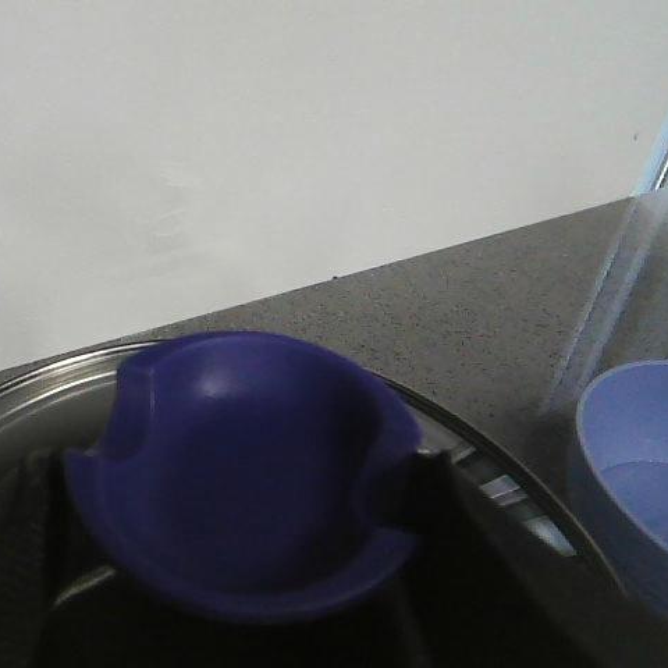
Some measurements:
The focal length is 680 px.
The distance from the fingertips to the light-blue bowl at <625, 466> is 30.9cm.
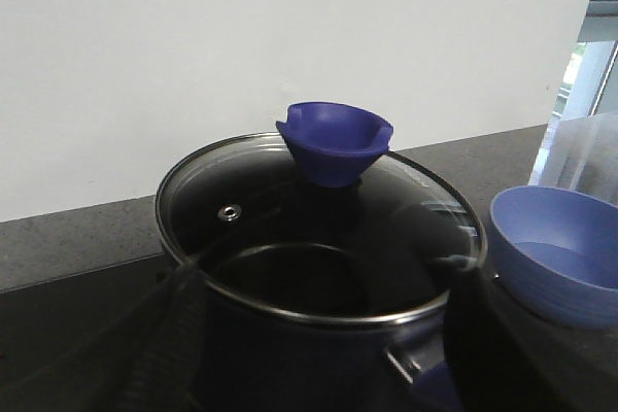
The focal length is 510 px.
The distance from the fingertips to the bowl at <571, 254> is 42.6cm.
